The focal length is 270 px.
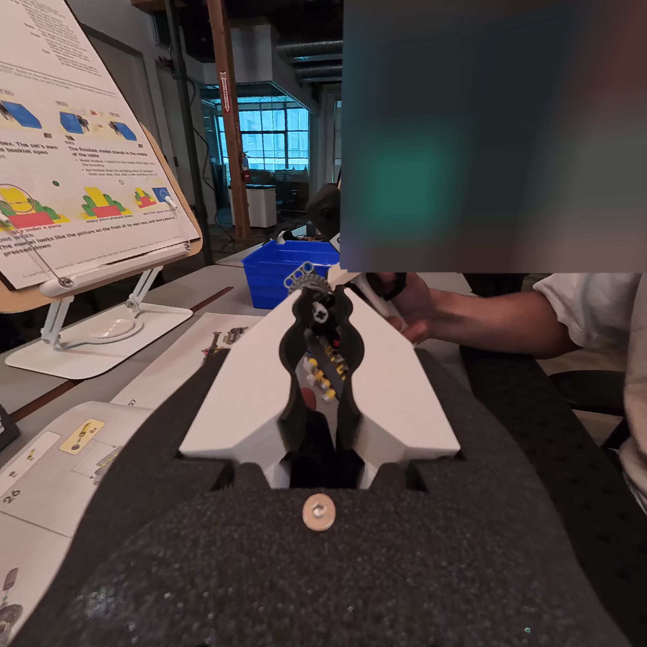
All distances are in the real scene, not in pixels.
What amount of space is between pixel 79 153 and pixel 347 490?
1.694ft

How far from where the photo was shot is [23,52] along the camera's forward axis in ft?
1.08

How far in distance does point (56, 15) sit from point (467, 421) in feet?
2.25

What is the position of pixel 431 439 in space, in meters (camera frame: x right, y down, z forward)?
(0.026, 0.028, 0.066)

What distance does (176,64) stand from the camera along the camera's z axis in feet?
2.03

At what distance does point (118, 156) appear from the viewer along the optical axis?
1.330 feet

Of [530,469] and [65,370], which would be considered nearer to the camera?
[530,469]

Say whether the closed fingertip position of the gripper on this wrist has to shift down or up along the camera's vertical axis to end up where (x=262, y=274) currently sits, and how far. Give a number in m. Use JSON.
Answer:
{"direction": "up", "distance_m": 0.080}

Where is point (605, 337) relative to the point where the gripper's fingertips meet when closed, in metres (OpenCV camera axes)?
(0.353, 0.032, 0.187)

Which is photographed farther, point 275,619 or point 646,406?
point 646,406

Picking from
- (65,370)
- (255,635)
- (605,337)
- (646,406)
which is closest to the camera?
(255,635)

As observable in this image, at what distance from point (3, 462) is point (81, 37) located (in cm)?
57.7

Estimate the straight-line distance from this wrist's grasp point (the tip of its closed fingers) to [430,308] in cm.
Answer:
22.5

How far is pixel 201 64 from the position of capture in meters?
4.78

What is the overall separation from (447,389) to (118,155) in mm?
545

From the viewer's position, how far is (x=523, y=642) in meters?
0.04

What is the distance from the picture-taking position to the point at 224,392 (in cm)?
7.9

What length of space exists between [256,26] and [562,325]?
6.21 meters

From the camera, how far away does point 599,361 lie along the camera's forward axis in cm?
144.2

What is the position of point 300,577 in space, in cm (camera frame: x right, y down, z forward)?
(-0.4, 3.9, 4.2)

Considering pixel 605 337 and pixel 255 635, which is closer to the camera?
pixel 255 635

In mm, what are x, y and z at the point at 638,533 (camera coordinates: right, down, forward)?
(228, 153, 197)

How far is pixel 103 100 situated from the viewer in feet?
1.32

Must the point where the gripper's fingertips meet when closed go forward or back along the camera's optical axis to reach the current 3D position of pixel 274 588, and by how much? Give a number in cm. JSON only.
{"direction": "back", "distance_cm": 11.2}

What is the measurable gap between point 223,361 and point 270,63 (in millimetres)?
6164

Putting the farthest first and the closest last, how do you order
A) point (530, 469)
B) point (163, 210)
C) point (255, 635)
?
point (163, 210) > point (530, 469) > point (255, 635)

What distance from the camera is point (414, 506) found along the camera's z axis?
0.166 feet
